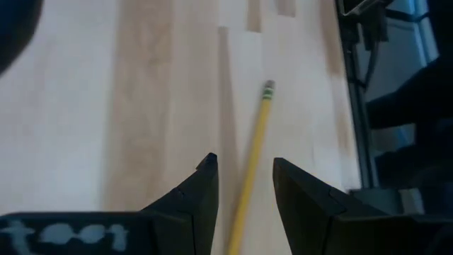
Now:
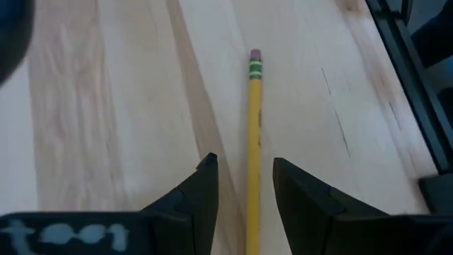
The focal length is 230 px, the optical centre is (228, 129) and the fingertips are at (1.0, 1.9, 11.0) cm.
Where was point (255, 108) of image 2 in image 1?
[262, 119]
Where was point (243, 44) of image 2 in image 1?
[263, 75]
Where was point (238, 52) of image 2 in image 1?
[259, 78]
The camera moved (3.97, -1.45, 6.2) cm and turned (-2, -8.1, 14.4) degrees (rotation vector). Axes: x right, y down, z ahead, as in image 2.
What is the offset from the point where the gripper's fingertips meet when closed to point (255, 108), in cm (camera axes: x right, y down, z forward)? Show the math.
Match in image 1: (262, 119)
Lens distortion: small
Without the rotation = (262, 119) rotated by (2, 8.1, -14.4) degrees = (291, 98)
Parallax in x = 291 - 255 = 36 px
Pixels from centre = 291 - 228 = 63 px
Depth = (focal length * move right - pixels from centre * move ahead) / parallax = (230 * 3.97 - 63 * 6.2) / 36 = (913.1 - 390.6) / 36 = 522.5 / 36 = 14.5 cm
Right of the camera = (x - centre x) * depth / focal length = (255 - 228) * 14.5 / 230 = 1.7 cm
Down from the camera = (y - centre y) * depth / focal length = (108 - 129) * 14.5 / 230 = -1.3 cm
From the fingertips = (right, down, depth) - fingertips = (1.7, -1.3, 14.5) - (1.0, 1.9, 11.0) = (0.7, -3.2, 3.5) cm
Would the fingertips close on that exact spot? no
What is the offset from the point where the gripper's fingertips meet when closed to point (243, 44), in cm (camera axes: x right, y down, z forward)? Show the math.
Match in image 1: (263, 75)
Lens distortion: small
Without the rotation = (263, 75) rotated by (2, 8.1, -14.4) degrees = (281, 53)
Parallax in x = 281 - 243 = 38 px
Pixels from centre = 281 - 228 = 53 px
Depth = (focal length * move right - pixels from centre * move ahead) / parallax = (230 * 3.97 - 53 * 6.2) / 38 = (913.1 - 328.6) / 38 = 584.5 / 38 = 15.4 cm
Right of the camera = (x - centre x) * depth / focal length = (243 - 228) * 15.4 / 230 = 1.0 cm
Down from the camera = (y - centre y) * depth / focal length = (44 - 129) * 15.4 / 230 = -5.7 cm
From the fingertips = (right, down, depth) - fingertips = (1.0, -5.7, 15.4) - (1.0, 1.9, 11.0) = (0.0, -7.6, 4.4) cm
Would the fingertips close on that exact spot? no
